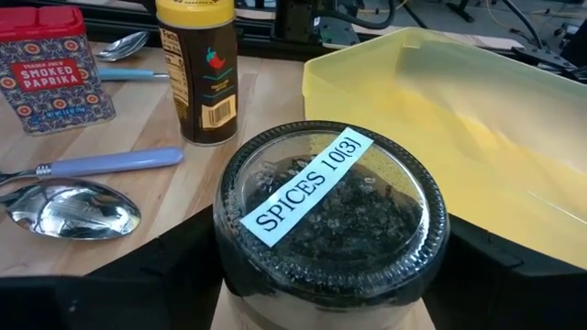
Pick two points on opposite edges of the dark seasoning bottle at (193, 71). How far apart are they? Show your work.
Real span ≈ 4.9 cm
Endpoints: (169, 73), (237, 69)
Apparent span = √((237 - 169)² + (73 - 69)²) = 68 px
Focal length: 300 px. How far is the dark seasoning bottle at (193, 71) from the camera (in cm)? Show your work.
Depth = focal length · real span / apparent span = 300 · 4.9 / 68 = 21.6 cm
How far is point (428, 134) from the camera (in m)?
0.289
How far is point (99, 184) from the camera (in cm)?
18.9
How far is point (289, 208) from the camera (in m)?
0.068
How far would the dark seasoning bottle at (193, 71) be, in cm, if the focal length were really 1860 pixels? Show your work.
Depth = focal length · real span / apparent span = 1860 · 4.9 / 68 = 134.0 cm
